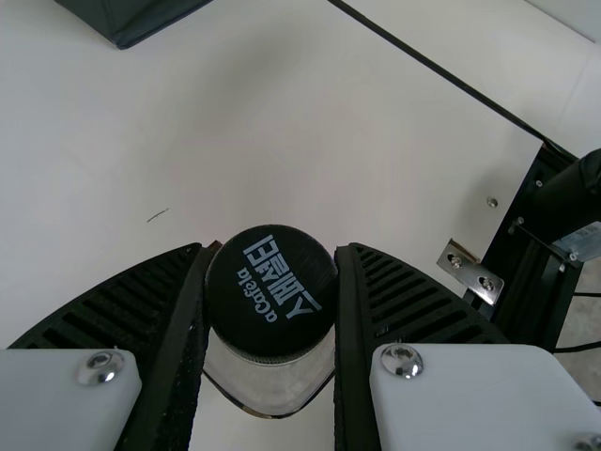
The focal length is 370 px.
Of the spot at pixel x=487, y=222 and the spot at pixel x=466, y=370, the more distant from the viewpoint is the spot at pixel x=487, y=222.
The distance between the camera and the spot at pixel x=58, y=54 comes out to sixteen inches.
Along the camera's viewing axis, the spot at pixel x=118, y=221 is thirteen inches out.
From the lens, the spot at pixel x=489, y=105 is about twenty inches away.
